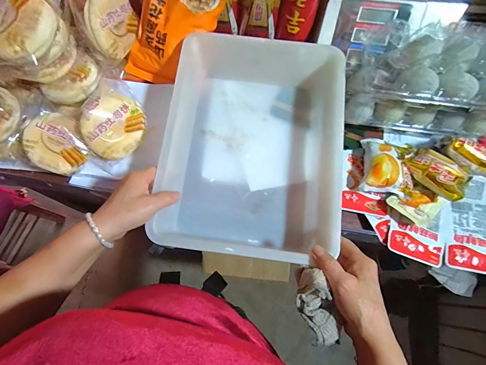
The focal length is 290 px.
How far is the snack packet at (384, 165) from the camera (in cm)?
44.6
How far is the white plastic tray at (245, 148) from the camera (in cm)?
44.2
